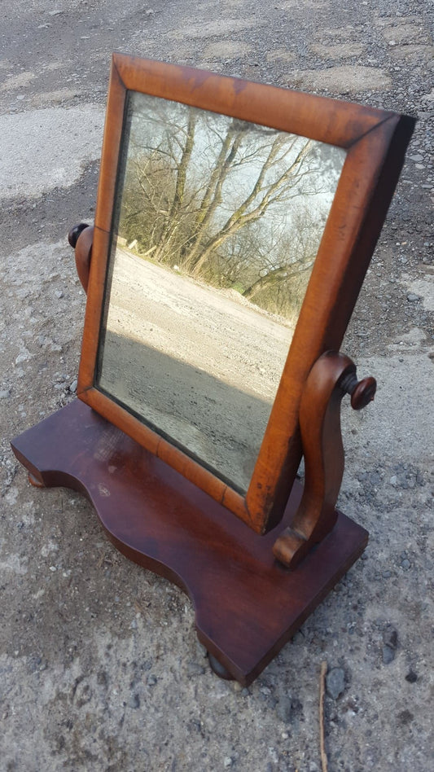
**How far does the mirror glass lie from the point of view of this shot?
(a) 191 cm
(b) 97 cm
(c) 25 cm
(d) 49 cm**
(b)

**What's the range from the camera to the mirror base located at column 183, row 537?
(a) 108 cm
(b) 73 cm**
(a)

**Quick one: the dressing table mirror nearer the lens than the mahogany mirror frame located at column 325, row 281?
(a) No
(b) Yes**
(a)

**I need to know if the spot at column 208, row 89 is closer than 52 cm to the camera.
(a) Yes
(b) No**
(b)

